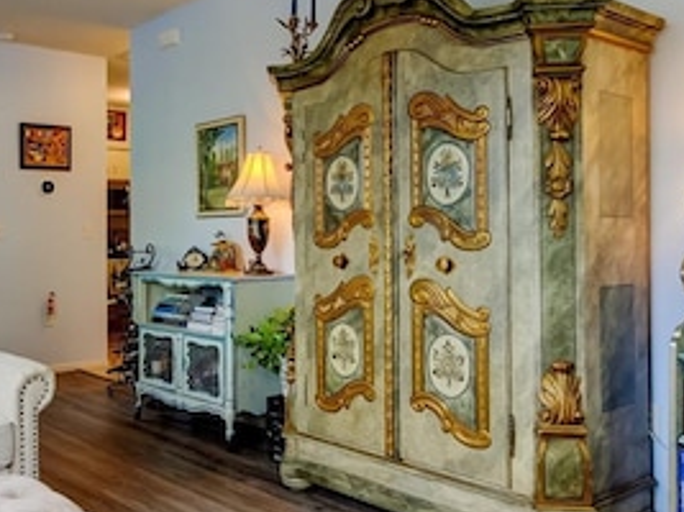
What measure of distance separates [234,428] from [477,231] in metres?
1.99

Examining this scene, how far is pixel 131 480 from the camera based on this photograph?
137 inches

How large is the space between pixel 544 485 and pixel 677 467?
15.5 inches

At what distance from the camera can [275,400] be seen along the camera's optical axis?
158 inches

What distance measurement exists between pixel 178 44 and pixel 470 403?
332 cm

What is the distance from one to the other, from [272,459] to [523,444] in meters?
1.53

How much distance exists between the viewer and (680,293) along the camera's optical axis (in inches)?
119

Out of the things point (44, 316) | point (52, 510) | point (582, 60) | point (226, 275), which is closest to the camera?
point (52, 510)

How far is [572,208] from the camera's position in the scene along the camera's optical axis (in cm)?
271

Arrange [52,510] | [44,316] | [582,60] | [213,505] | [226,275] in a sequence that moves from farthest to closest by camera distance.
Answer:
1. [44,316]
2. [226,275]
3. [213,505]
4. [582,60]
5. [52,510]

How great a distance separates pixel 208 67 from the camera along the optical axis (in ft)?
15.9

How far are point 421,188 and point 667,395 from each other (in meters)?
1.14

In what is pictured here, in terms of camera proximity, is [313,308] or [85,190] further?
[85,190]

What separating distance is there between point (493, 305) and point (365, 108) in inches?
37.3

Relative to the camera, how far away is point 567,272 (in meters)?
2.72

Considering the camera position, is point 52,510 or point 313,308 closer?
point 52,510

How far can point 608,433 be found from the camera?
2.86 meters

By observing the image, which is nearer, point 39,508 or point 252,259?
point 39,508

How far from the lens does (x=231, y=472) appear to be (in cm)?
368

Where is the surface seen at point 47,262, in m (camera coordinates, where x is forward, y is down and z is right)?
(5.87, 0.05, -2.37)

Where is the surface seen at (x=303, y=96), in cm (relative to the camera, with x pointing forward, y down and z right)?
(346, -72, -19)

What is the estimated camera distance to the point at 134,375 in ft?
15.6

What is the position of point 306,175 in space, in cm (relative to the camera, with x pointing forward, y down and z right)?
(347, -37, -18)
